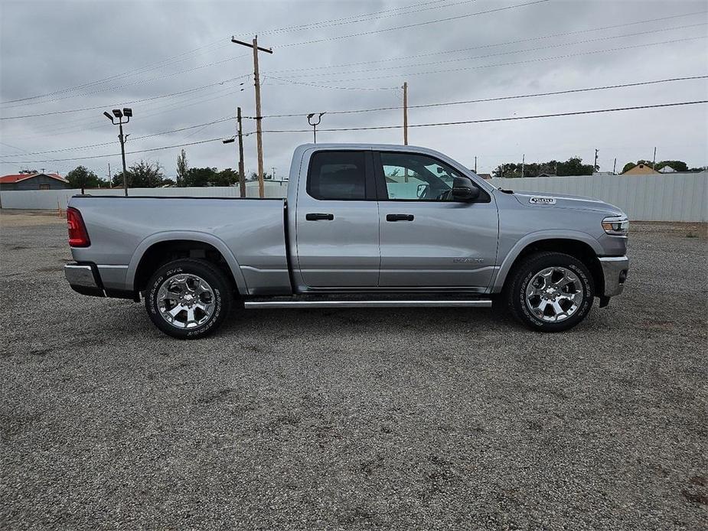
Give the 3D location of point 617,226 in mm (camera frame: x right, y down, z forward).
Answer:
(2643, -396, 4859)

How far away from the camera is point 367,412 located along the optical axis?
327cm

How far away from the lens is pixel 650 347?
453cm

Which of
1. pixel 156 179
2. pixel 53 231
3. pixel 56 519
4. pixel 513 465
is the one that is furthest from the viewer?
pixel 156 179

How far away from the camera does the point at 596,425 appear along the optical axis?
3.08 meters

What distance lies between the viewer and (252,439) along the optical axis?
2922 millimetres

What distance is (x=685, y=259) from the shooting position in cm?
1009

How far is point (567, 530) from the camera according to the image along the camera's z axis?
2.15 m

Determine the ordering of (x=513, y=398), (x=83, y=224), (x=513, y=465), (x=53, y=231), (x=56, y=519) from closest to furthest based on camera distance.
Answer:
1. (x=56, y=519)
2. (x=513, y=465)
3. (x=513, y=398)
4. (x=83, y=224)
5. (x=53, y=231)

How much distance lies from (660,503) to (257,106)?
87.5 ft

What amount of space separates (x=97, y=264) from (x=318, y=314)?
2415 mm

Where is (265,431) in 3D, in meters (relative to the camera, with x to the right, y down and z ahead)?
(-0.55, 1.03, 3.02)

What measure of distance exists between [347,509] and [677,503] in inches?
62.3

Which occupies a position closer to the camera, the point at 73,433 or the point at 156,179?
the point at 73,433

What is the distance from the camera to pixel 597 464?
8.71 feet

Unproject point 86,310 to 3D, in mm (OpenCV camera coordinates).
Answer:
(-3396, 568, 6137)

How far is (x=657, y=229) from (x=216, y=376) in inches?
730

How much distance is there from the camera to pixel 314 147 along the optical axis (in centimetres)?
500

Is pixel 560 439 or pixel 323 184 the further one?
pixel 323 184

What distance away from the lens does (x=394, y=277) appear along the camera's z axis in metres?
4.86

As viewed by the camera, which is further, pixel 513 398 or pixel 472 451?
pixel 513 398

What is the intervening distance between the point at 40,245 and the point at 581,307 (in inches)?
570

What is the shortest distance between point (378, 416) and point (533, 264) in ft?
8.21
